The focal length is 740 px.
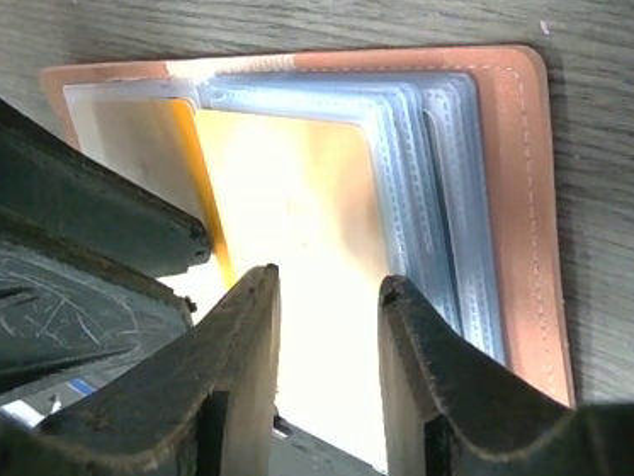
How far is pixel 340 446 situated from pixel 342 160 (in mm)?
95

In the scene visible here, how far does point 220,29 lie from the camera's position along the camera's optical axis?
17.4 centimetres

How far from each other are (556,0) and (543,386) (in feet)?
0.261

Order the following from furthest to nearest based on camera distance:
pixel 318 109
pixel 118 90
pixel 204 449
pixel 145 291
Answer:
pixel 118 90, pixel 145 291, pixel 318 109, pixel 204 449

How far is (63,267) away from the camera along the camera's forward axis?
0.160 meters

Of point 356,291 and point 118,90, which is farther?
point 118,90

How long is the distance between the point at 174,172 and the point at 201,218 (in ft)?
0.047

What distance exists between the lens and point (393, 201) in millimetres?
143

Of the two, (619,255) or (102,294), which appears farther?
(102,294)

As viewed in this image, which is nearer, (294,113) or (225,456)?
(225,456)

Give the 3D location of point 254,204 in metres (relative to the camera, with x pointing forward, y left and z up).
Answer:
(0.178, 0.015, 0.008)

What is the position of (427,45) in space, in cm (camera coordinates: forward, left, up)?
(13.9, -2.1, 3.7)

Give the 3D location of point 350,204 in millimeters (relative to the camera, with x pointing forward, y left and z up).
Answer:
(153, -7, 7)

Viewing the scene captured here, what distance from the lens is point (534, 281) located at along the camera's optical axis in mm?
144

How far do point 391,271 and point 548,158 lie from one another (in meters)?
0.039

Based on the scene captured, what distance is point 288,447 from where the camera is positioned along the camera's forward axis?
0.243 metres

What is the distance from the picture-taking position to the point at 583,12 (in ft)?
0.385

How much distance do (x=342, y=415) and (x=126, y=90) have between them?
0.104 metres

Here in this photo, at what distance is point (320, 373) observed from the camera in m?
0.189

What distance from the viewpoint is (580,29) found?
0.119m

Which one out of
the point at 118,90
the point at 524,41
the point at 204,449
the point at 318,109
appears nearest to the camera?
the point at 204,449

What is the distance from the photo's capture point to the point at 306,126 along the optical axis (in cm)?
15.1
